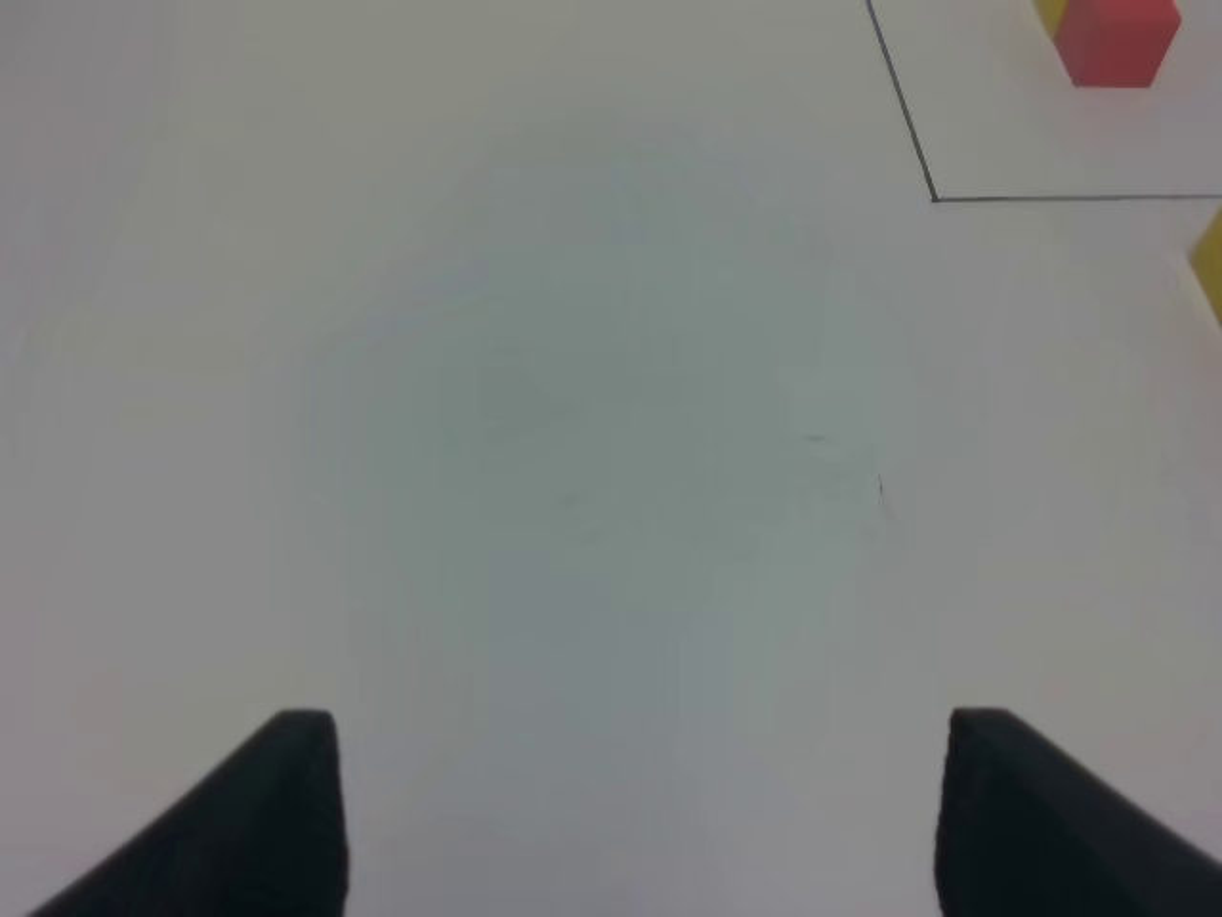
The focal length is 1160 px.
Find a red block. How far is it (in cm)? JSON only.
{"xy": [1114, 42], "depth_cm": 54.6}
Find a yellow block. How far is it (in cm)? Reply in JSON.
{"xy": [1207, 256], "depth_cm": 47.8}
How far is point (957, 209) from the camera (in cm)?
50.7
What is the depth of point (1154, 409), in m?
0.45
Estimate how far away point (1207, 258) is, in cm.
47.8
